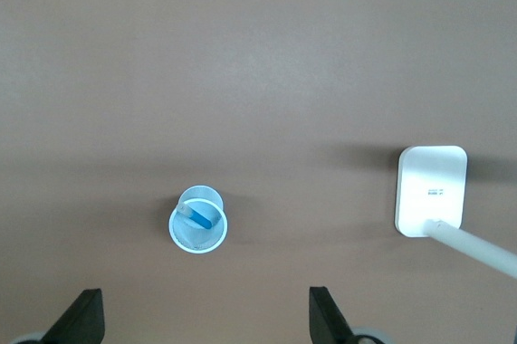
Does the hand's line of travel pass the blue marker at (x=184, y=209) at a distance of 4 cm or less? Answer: No
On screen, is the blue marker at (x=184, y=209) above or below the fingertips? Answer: Above.
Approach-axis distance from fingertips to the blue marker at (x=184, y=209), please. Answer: Roughly 41.9 cm.
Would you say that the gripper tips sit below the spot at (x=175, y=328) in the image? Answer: No.
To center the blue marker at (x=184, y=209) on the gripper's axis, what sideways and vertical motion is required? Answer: 6.1 cm to the left / 6.2 cm down.
